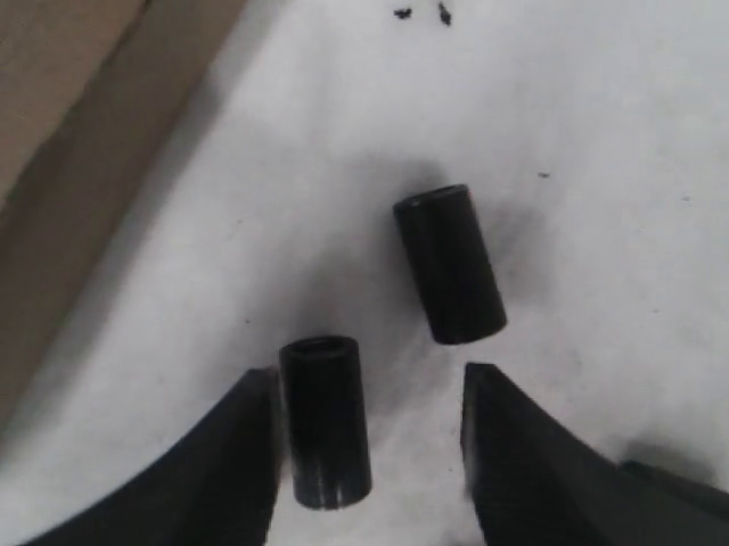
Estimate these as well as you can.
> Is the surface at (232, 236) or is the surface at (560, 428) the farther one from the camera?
surface at (232, 236)
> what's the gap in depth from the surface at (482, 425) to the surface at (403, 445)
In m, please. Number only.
0.043
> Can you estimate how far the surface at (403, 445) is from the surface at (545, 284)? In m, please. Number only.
0.054
